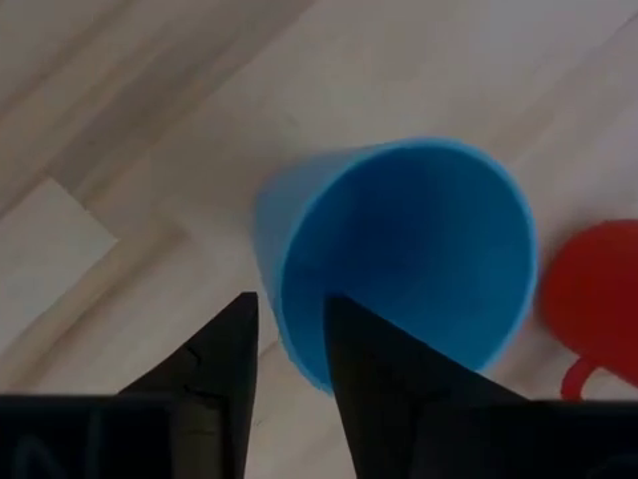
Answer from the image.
Operator: Are the gripper fingertips closer than 30 centimetres to the red cup @ <612, 277>?
Robot: Yes.
Operator: Which direction, left or right, aligns the end effector with the handle @ <582, 367>?
Robot: Right.
Operator: What's the distance to the handle @ <582, 367> from the camera position? No need to be exact. Write numbers in words.
Robot: Twenty-four centimetres.
